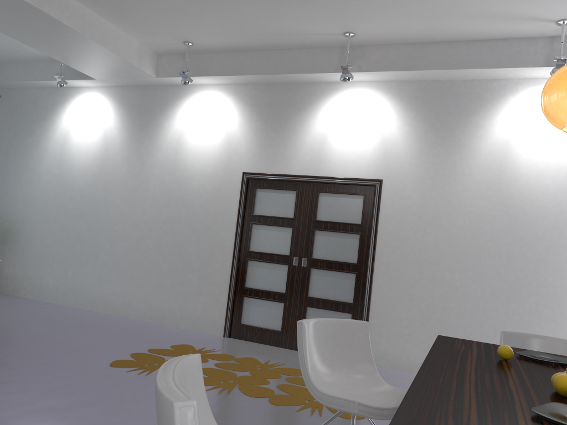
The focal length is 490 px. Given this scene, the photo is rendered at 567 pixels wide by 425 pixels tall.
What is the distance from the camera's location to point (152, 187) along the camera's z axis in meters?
6.66

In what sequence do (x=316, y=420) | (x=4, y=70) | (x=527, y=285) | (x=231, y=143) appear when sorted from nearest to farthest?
1. (x=316, y=420)
2. (x=527, y=285)
3. (x=231, y=143)
4. (x=4, y=70)

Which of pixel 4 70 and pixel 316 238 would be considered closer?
pixel 316 238

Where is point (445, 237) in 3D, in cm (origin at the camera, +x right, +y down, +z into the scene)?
(172, 26, 522)

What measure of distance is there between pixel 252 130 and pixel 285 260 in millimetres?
1693

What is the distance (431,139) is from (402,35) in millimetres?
1148

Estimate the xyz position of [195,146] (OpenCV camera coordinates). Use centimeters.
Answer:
(-116, -87, 648)

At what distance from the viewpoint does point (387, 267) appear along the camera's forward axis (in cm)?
541

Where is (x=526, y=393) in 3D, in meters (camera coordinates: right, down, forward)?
(0.85, 0.63, 1.71)

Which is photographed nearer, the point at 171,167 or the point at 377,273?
the point at 377,273

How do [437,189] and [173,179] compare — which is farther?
[173,179]

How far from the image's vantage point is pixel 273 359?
5163 mm

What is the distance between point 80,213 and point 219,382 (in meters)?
4.04

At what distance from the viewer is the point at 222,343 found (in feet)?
18.5

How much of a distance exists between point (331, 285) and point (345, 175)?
4.23 feet

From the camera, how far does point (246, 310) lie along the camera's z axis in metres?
6.01

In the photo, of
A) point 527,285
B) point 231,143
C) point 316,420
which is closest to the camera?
point 316,420

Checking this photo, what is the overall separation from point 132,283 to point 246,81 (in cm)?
307

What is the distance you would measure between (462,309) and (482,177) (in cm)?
139

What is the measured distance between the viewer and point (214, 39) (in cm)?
573

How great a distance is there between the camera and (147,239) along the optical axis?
660 centimetres

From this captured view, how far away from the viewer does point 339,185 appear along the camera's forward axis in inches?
225

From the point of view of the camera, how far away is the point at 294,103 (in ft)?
19.8
